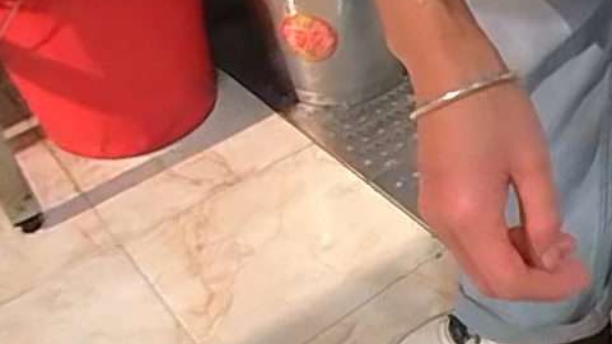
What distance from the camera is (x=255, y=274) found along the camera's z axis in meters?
0.92

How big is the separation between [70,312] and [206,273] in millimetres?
150

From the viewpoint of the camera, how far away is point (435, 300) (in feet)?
2.76

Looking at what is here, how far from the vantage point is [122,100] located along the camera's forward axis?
1076mm

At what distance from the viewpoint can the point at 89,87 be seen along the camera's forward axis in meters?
1.02

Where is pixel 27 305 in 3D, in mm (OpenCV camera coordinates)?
(-306, 148, 920)

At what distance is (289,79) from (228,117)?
112mm

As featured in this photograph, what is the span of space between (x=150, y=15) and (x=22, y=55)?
0.567 ft

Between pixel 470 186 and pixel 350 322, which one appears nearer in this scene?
pixel 470 186

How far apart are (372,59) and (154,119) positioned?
33.4cm

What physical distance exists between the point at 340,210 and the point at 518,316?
0.36 m

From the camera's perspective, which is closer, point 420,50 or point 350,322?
point 420,50

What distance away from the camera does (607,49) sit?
0.56m

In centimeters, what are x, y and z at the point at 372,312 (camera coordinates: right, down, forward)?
(7.6, 15.7, 84.0)

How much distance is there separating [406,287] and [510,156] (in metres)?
0.57

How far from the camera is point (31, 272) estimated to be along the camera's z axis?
971 millimetres

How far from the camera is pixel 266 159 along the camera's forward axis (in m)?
1.08

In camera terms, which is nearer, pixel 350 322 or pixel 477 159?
pixel 477 159

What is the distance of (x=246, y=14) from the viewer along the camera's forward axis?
1297mm

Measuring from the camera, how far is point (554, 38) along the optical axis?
1.713 ft

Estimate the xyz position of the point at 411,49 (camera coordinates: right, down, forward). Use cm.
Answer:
(4.8, -5.5, 33.0)
